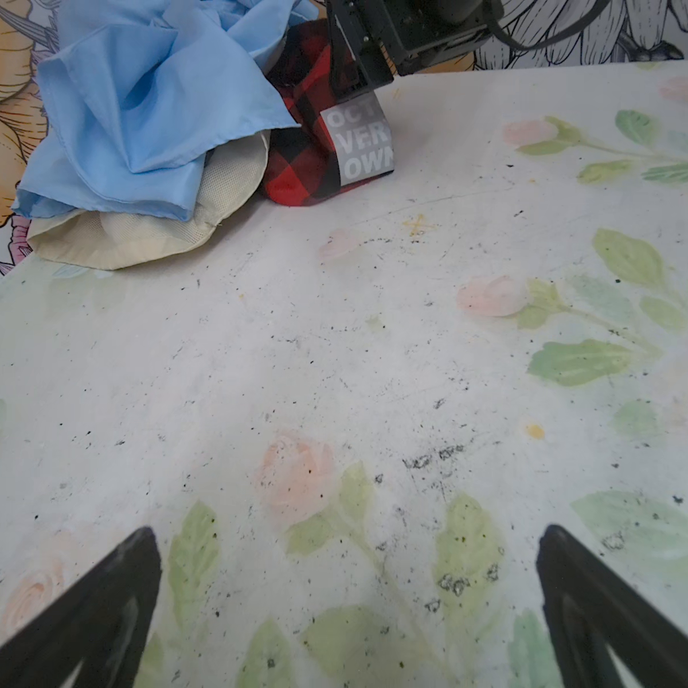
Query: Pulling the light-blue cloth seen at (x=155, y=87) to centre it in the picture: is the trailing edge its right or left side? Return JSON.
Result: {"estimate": "left"}
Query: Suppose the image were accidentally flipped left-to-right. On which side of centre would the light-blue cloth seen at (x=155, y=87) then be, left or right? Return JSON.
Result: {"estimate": "right"}
